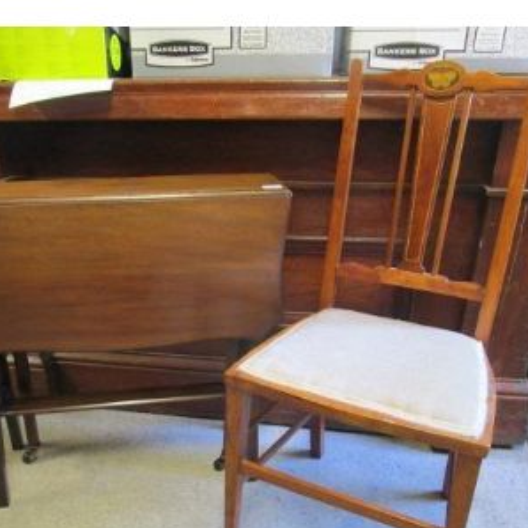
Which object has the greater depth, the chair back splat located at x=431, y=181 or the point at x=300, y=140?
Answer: The point at x=300, y=140 is further away.
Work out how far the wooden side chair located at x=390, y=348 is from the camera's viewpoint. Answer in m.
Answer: Approximately 1.151 m.
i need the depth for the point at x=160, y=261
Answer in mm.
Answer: Its depth is about 1200 mm.
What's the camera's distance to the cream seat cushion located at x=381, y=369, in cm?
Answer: 109.0 cm or so.
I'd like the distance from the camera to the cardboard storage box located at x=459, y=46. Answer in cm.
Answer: 127.7 cm from the camera.
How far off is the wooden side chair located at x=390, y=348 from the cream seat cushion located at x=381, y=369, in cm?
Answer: 7.5 cm or so.
